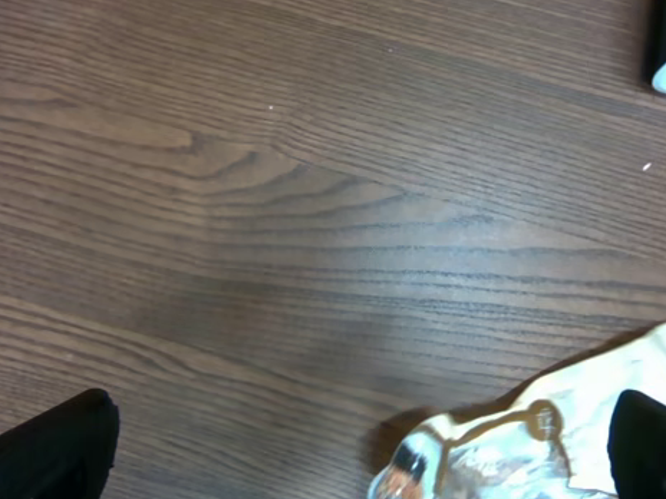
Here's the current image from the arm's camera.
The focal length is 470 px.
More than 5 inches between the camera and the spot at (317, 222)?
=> yes
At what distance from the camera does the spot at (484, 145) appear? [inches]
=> 11.2 inches
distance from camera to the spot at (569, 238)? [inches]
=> 11.0 inches
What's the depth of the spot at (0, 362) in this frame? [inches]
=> 11.1 inches
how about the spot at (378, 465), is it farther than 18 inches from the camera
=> no
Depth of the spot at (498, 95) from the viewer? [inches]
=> 11.3 inches
